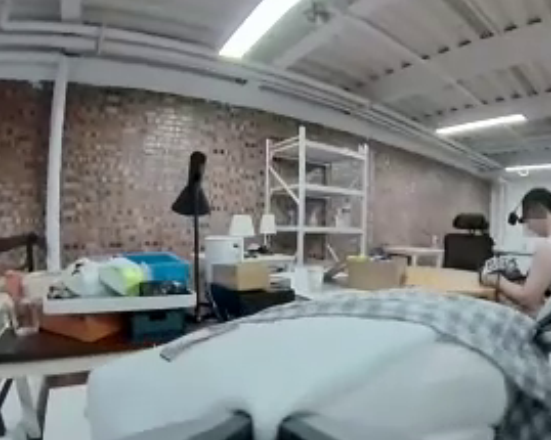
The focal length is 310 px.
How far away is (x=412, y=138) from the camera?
4.944 m

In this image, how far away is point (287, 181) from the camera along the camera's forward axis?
3.596 m

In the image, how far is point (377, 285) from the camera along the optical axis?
131.0 cm

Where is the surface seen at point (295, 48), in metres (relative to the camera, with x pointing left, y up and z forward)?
(-0.196, 1.545, 2.660)

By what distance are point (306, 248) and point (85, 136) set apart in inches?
106.15

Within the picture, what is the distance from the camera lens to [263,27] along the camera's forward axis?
1966 millimetres

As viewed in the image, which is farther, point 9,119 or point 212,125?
point 212,125

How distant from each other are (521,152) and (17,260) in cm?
771.6

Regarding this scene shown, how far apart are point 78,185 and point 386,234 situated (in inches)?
160.27

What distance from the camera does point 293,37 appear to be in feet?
8.748

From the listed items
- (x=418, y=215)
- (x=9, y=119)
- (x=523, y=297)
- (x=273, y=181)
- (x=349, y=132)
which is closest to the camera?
(x=523, y=297)

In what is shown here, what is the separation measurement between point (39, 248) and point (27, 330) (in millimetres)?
2114

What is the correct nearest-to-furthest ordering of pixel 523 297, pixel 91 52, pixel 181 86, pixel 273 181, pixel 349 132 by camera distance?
1. pixel 523 297
2. pixel 91 52
3. pixel 181 86
4. pixel 273 181
5. pixel 349 132

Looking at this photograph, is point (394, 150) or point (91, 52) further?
point (394, 150)

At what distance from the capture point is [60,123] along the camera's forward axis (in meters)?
2.282

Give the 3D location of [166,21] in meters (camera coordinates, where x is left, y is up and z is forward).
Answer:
(0.968, 1.880, 2.591)

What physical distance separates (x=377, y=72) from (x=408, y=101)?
3.103 feet

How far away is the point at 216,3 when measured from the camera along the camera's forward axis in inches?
95.39

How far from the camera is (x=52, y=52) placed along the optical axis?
2.244m

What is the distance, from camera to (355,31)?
2.858 metres

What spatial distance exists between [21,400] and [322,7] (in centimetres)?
289.9

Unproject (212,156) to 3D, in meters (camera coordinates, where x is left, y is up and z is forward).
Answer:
(0.650, 0.668, 3.179)

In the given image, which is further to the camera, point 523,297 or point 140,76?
point 140,76
